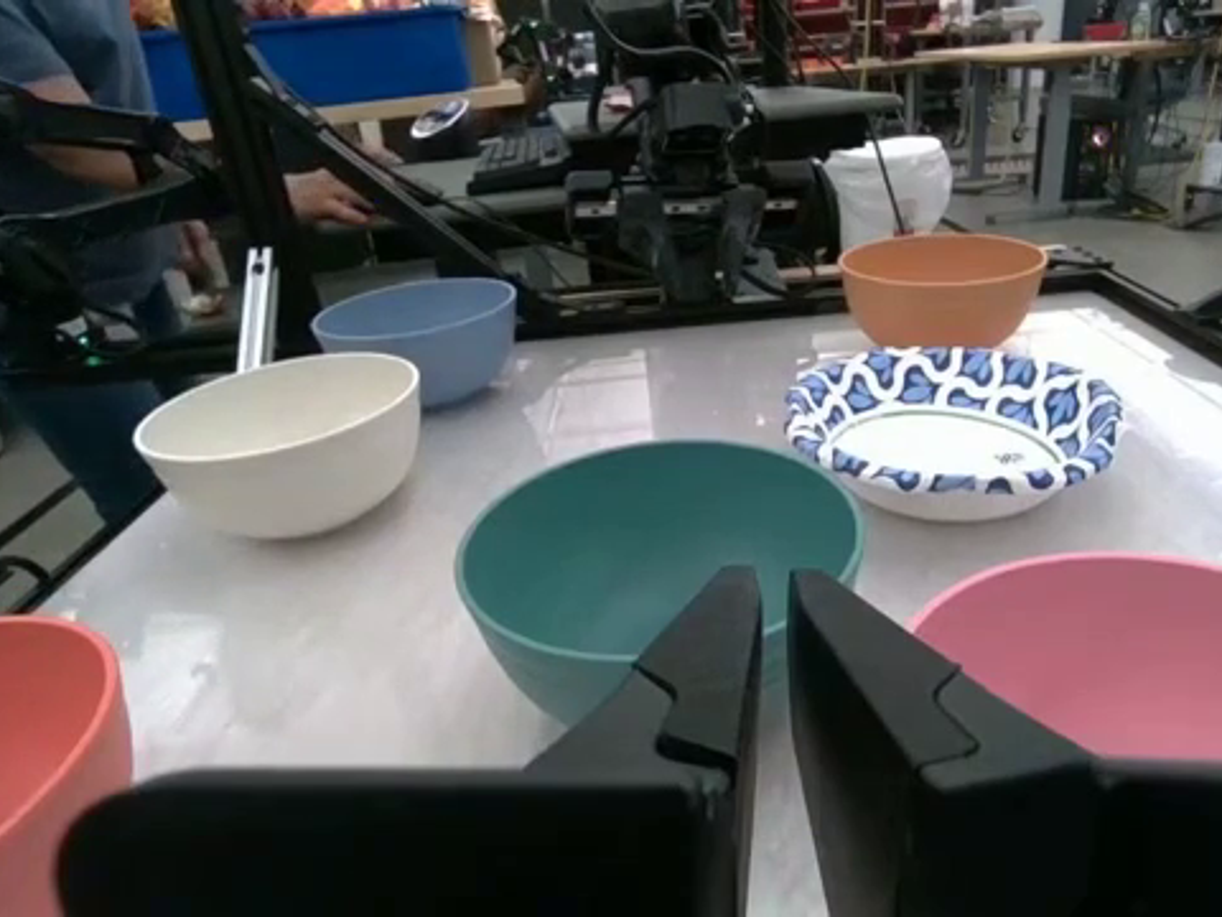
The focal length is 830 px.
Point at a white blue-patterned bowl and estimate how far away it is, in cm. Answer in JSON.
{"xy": [953, 431], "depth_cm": 49.9}
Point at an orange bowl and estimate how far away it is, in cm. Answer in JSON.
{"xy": [943, 289], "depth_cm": 56.2}
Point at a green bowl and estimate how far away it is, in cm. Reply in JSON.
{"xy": [596, 546], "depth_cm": 38.2}
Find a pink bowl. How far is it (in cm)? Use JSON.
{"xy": [1169, 658], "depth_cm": 29.3}
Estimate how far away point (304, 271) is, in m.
0.749
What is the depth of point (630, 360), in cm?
74.2
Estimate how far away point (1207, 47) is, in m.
4.619
